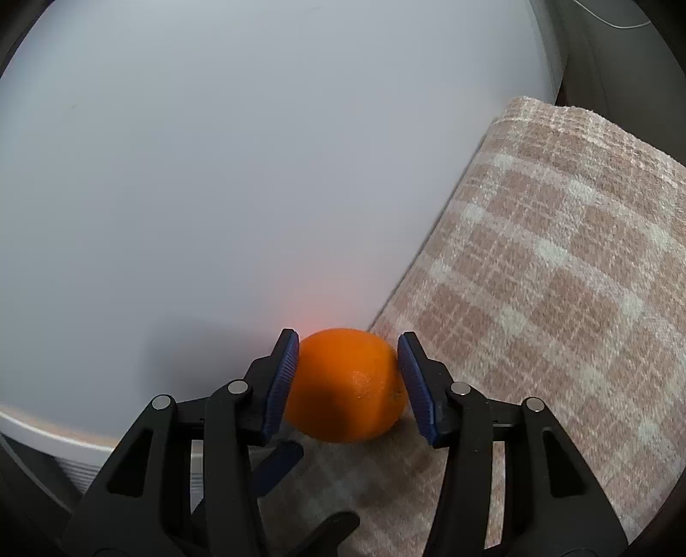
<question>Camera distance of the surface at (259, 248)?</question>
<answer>9.5 cm</answer>
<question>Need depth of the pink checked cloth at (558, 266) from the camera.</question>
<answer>8.2 cm</answer>
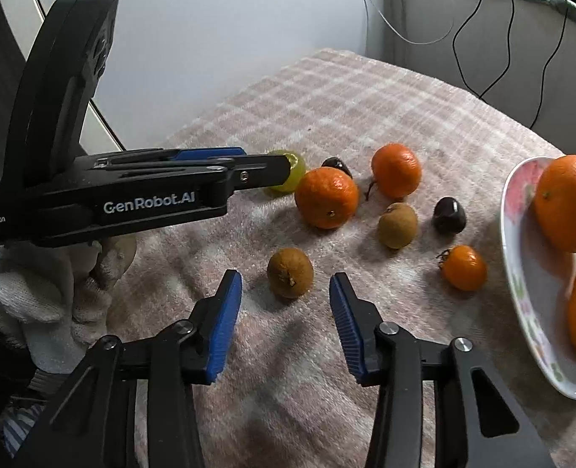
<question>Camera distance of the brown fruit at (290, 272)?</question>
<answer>13.4 cm</answer>
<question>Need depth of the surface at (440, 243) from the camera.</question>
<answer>14.7 cm</answer>
